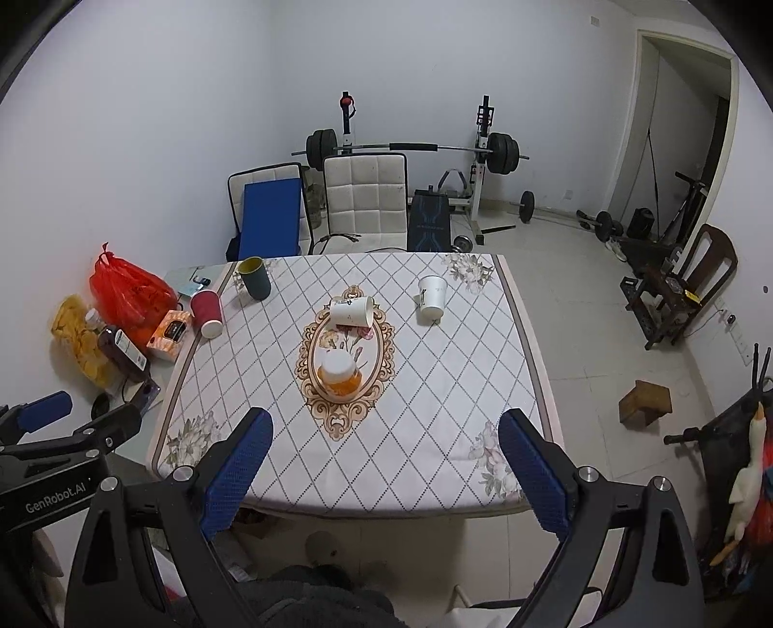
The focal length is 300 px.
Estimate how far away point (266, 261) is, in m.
0.881
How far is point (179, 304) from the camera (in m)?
0.782
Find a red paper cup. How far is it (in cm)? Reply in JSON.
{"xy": [205, 304], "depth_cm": 67.0}
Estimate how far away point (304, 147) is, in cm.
209.9
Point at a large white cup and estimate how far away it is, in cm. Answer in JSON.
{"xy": [433, 286], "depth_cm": 68.9}
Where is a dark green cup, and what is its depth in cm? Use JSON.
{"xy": [253, 273], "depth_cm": 70.1}
